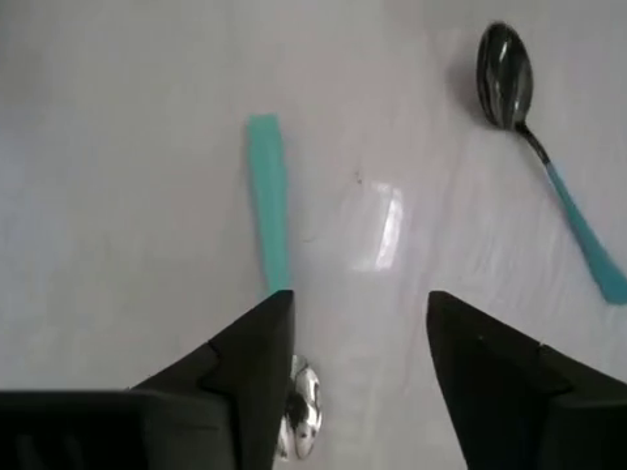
Camera distance of the spot at (86, 235)? [centimetres] Just the number. 23.9
Camera distance of the wide teal-handled spoon @ (272, 201)? [centimetres] Just the number. 24.6
Camera distance of the spot at (571, 47)? [centimetres] Just the number. 28.1
Camera distance of the spot at (311, 400)? [centimetres] Just the number. 24.8
